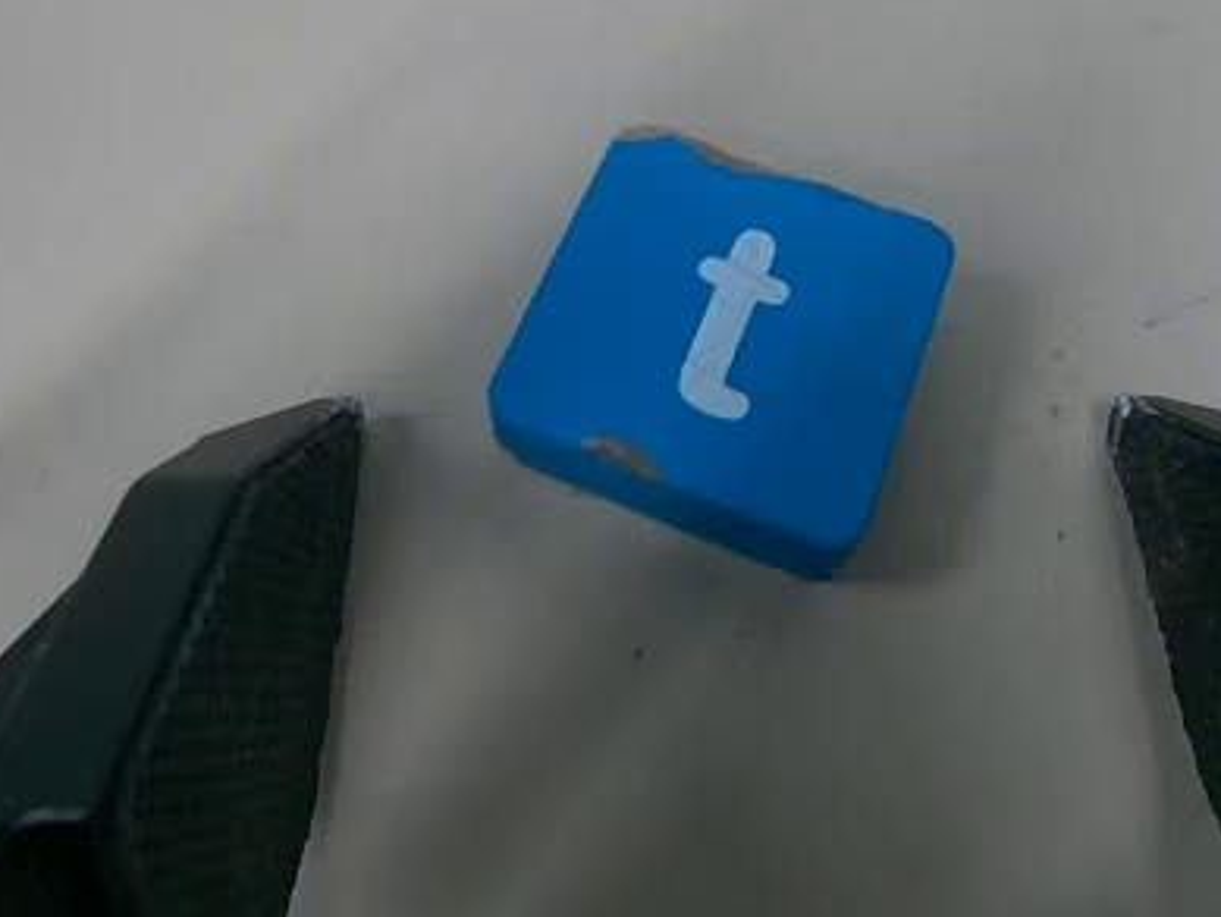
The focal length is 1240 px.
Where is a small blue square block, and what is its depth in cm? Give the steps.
Position in the image: (710, 362)
Edge pixels: (545, 276), (903, 413)
Size in the image = √((903 - 545)² + (413 - 276)²) = 383 px
Actual size ≈ 3.0 cm
Depth = focal length × actual size / size in the image = 1240 × 3.0 / 383 = 9.7 cm
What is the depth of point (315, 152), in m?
0.119
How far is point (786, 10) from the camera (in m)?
0.127
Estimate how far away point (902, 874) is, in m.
0.089
